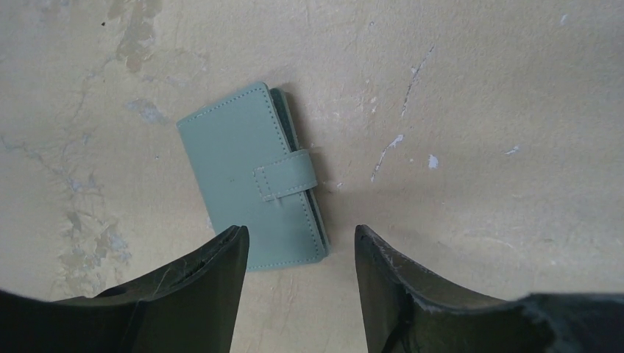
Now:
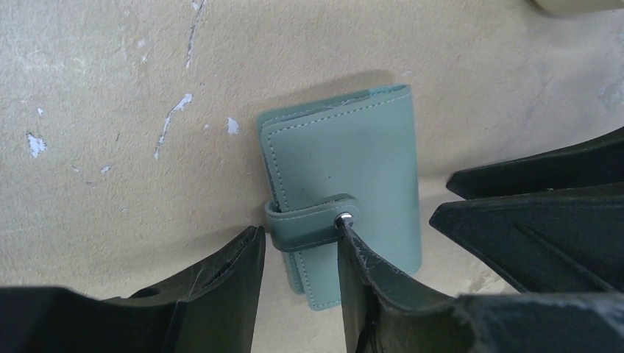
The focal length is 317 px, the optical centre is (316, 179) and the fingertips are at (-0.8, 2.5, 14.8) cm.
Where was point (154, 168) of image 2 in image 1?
[370, 188]
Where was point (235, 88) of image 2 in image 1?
[438, 130]
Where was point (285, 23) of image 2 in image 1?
[491, 74]
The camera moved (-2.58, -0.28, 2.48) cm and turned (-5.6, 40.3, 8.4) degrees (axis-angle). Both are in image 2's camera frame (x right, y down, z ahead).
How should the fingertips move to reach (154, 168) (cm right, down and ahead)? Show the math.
Same point in image 1: (370, 188)
Lens distortion: small
With the camera's turn undone = (370, 188) rotated by (5.6, -40.3, -8.4) degrees = (127, 164)
Disparity in x = 127 − 154 = -27 px
Pixels from centre = 127 − 316 = -189 px
Depth = (focal length × move right − pixels from centre × move ahead) / disparity = (317 × (-2.58) − (-189) × 2.48) / (-27) = (-817.86 − (-468.72)) / (-27) = -349.14 / (-27) = 12.9 cm
Right of the camera = (x − centre x) × depth / focal length = (154 − 316) × 12.9 / 317 = -6.6 cm
Down from the camera = (y − centre y) × depth / focal length = (168 − 179) × 12.9 / 317 = -0.4 cm
Offset = (right, down, depth) − fingertips = (-6.6, -0.4, 12.9) − (-0.8, 2.5, 14.8) = (-5.8, -2.9, -1.9) cm
Between the fingers? no
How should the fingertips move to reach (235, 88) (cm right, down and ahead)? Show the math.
Same point in image 1: (438, 130)
Lens distortion: small
With the camera's turn undone = (438, 130) rotated by (5.6, -40.3, -8.4) degrees = (195, 96)
Disparity in x = 195 − 235 = -40 px
Pixels from centre = 195 − 316 = -121 px
Depth = (focal length × move right − pixels from centre × move ahead) / disparity = (317 × (-2.58) − (-121) × 2.48) / (-40) = (-817.86 − (-300.08)) / (-40) = -517.78 / (-40) = 12.9 cm
Right of the camera = (x − centre x) × depth / focal length = (235 − 316) × 12.9 / 317 = -3.3 cm
Down from the camera = (y − centre y) × depth / focal length = (88 − 179) × 12.9 / 317 = -3.7 cm
Offset = (right, down, depth) − fingertips = (-3.3, -3.7, 12.9) − (-0.8, 2.5, 14.8) = (-2.5, -6.2, -1.9) cm
Between the fingers? no
